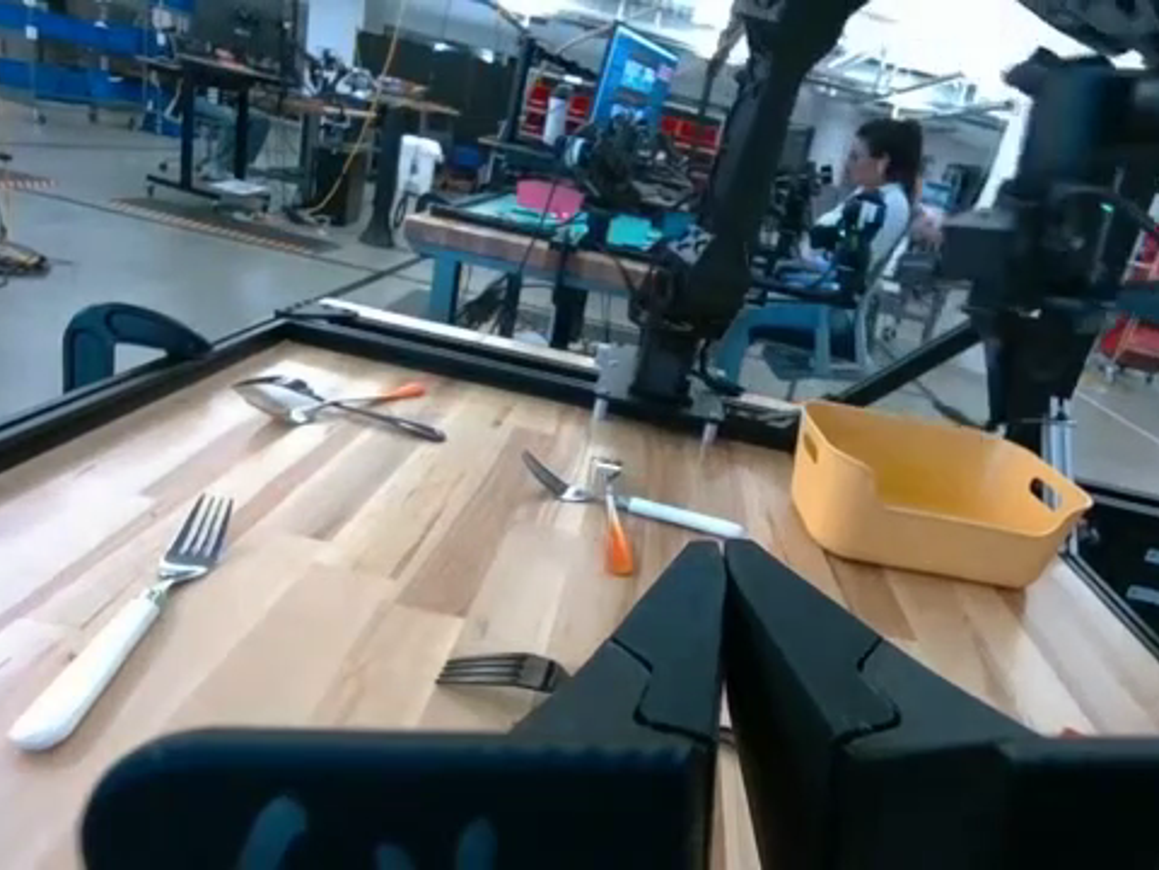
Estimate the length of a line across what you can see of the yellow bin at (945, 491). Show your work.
Physical size ≈ 20.0 cm
Opposite edges: (794, 471), (1072, 524)
Size in the image = √((1072 − 794)² + (524 − 471)²) = 283 px
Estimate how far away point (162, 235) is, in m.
4.45
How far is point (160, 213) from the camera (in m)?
4.89
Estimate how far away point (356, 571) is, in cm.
42.1
